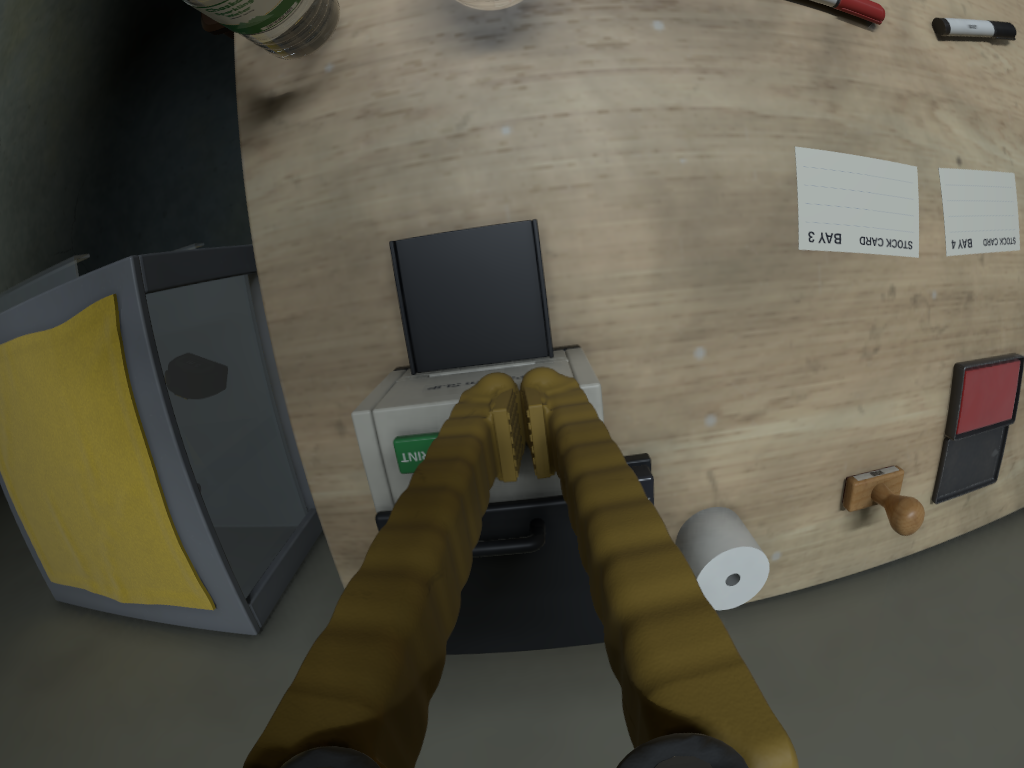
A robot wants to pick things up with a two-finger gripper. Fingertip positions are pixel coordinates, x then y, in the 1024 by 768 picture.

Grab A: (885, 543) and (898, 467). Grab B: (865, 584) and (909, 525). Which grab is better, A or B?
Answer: A

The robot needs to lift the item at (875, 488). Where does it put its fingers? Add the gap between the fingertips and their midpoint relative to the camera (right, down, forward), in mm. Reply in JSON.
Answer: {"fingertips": [[880, 544], [904, 466]], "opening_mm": 73, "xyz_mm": [312, 100, 318]}

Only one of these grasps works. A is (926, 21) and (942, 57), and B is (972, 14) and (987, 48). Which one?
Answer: B

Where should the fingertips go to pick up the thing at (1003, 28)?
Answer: [[967, 13], [980, 48]]

